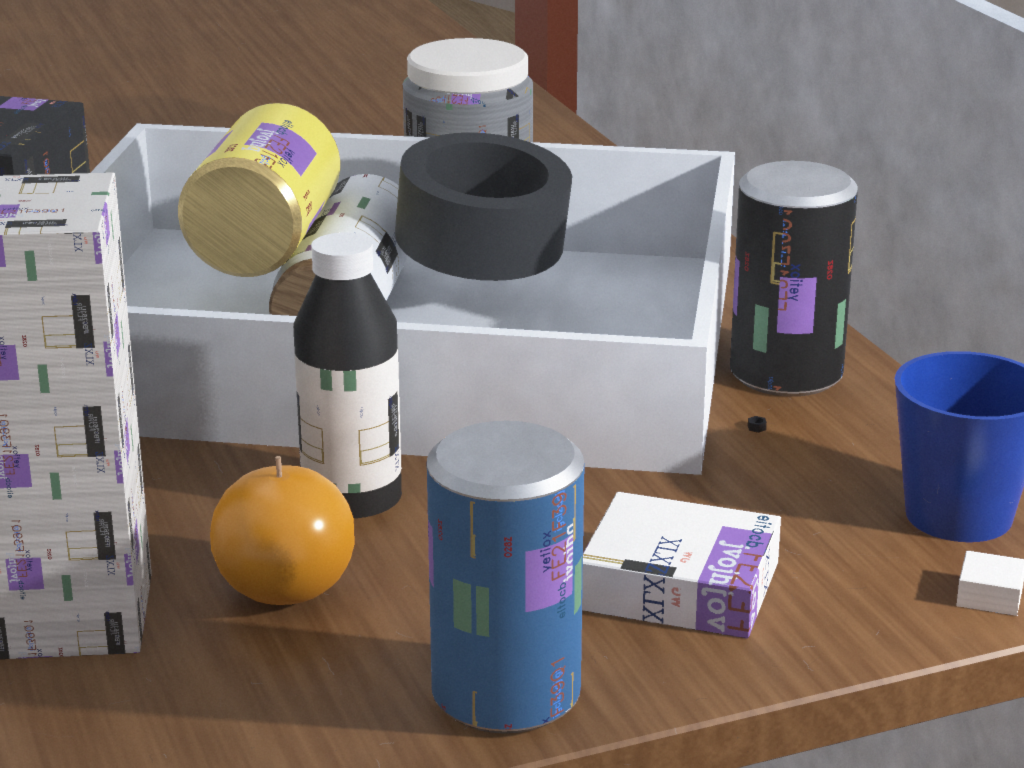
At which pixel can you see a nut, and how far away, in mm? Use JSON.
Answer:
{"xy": [757, 424], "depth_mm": 1139}

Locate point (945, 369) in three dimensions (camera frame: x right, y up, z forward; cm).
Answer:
(22.3, 0.7, 105.8)

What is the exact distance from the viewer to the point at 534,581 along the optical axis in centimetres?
85.3

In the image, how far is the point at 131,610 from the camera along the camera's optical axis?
0.934 m

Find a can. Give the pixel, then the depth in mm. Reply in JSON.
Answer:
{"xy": [505, 575], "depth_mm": 849}

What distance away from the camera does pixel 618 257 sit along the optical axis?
4.459 ft

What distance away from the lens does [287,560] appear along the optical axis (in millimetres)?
947

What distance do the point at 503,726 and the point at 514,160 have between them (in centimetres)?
49.1

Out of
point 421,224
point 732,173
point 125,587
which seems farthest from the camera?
point 732,173

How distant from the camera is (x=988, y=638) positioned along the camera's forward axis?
0.955m

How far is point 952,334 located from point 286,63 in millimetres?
602

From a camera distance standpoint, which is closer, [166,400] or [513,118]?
[166,400]

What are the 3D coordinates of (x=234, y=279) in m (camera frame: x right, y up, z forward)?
(-0.179, 0.067, 1.327)

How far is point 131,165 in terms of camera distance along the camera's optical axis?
1.352 meters

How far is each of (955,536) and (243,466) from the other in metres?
0.375

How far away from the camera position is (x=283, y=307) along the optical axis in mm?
1201

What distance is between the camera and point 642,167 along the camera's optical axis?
4.383 feet

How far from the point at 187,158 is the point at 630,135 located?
82.6cm

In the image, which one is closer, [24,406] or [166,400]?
[24,406]
